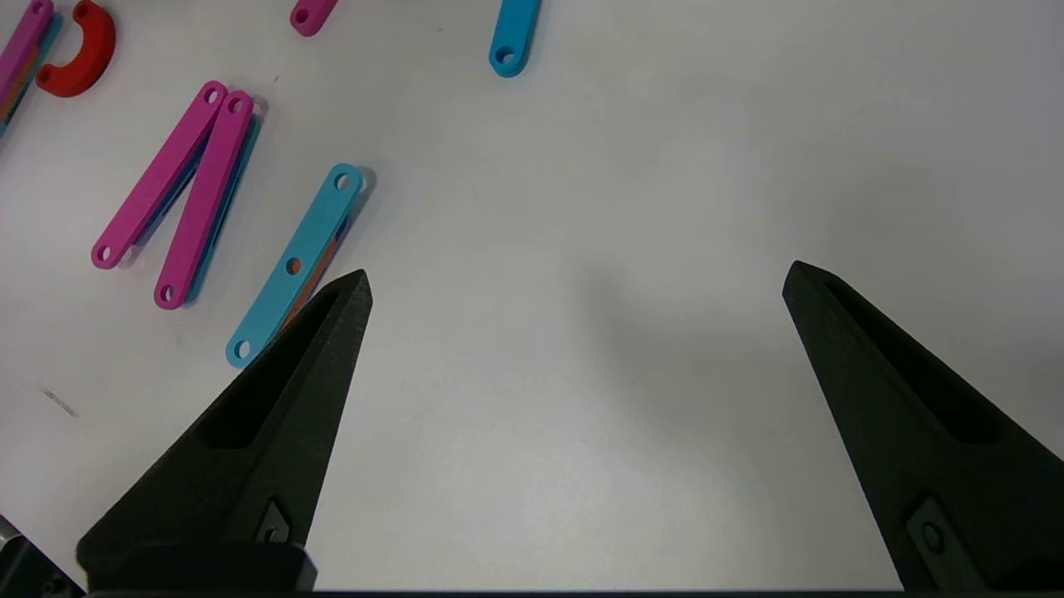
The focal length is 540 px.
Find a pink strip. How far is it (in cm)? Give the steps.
Pixel: (145, 198)
Opposite edges: (98, 267), (223, 86)
Size in pixels = sqrt((223 - 98)**2 + (267 - 86)**2) = 220 px
Real size ~ 12.9 cm
Distance = focal length * real size / size in pixels = 540 * 12.9 / 220 = 31.7 cm
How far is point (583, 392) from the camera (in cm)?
23.7
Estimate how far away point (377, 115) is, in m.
0.291
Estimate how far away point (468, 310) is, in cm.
25.8
